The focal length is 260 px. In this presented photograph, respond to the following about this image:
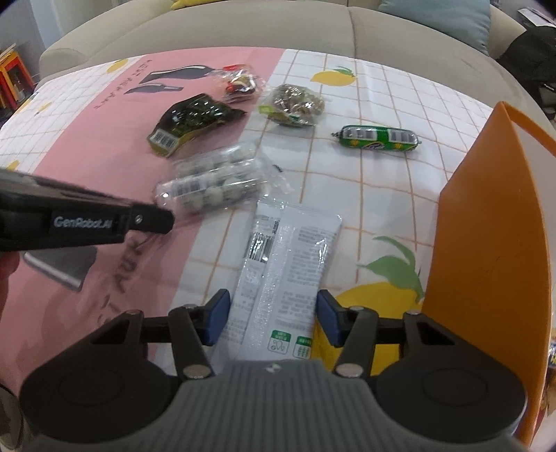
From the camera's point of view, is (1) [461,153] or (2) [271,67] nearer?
(1) [461,153]

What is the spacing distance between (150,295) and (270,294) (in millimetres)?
90

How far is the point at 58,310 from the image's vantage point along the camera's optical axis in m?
0.155

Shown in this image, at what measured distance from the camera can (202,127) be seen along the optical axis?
0.756 ft

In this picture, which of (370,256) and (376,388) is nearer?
(376,388)

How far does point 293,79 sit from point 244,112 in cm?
11.2

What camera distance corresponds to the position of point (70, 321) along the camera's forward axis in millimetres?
152

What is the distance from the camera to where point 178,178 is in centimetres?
20.2

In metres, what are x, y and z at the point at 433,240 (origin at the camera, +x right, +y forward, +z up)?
(0.133, 0.189, -0.004)

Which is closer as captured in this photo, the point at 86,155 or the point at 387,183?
the point at 387,183

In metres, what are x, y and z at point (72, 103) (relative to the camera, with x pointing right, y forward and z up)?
(-0.368, 0.322, 0.241)

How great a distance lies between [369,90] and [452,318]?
0.307 metres

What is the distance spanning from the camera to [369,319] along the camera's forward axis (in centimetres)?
8.5

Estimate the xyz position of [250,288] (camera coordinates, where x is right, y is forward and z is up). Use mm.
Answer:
(-14, 145, -30)

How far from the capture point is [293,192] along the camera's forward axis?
0.690 ft

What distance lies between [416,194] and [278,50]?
34.3 centimetres

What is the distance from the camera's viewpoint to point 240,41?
0.400 meters

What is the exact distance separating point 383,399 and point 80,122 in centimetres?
44.3

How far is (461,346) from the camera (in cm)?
5.7

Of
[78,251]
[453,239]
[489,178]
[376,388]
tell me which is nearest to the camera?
[376,388]

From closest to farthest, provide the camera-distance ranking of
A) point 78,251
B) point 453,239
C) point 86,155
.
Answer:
point 453,239 → point 78,251 → point 86,155

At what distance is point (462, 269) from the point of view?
4.94 inches

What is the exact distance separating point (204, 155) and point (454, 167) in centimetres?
26.3
